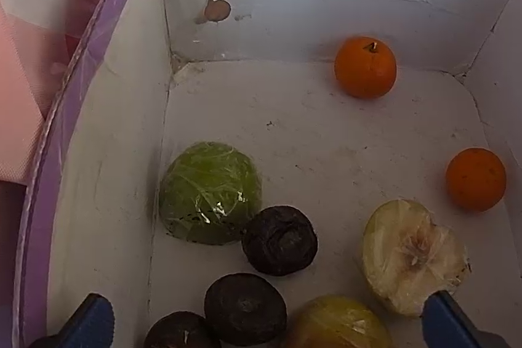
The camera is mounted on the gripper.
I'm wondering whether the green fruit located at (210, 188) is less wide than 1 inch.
no

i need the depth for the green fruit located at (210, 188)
7.7 inches

